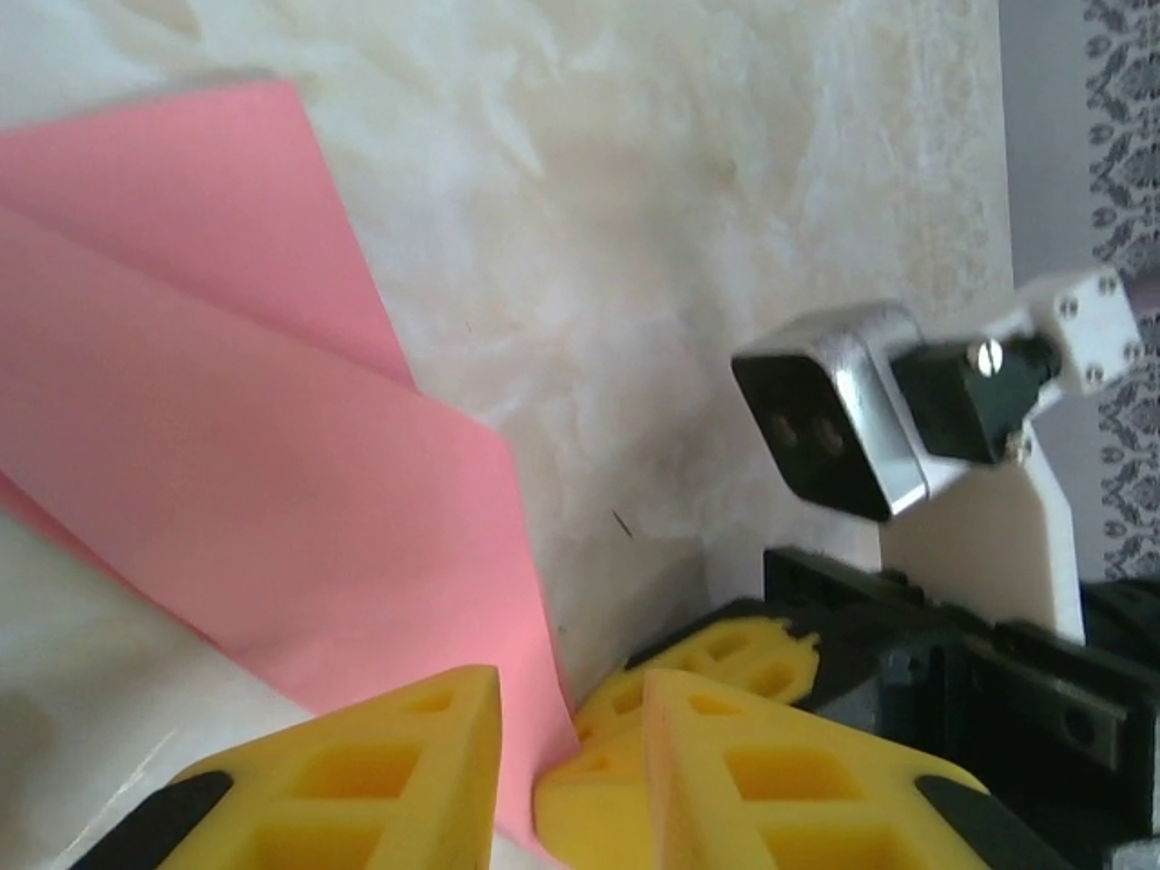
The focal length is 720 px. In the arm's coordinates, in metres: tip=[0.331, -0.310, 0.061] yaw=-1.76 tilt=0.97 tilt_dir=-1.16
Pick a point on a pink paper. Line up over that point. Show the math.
Pink paper: at (323, 517)
Where the gripper would land: (374, 643)
Error right in the image ≈ -0.010 m
Error up in the image ≈ 0.021 m
Image right, in the arm's axes = (cos(yaw), sin(yaw)) = (cos(-1.76), sin(-1.76)) = (-0.188, -0.982)
Image up, in the arm's axes = (-sin(yaw), cos(yaw)) = (0.982, -0.188)
Move = error right × image right + error up × image up = -0.010 × (-0.188, -0.982) + 0.021 × (0.982, -0.188) = (0.023, 0.006) m
Target = tip + move = (0.331, -0.310) + (0.023, 0.006) = (0.354, -0.304) m
Distance to move = √(0.023² + 0.006²) = 0.024 m
Lined up to begin with (within 0.02 m)? 0.024 ≥ 0.02, so no
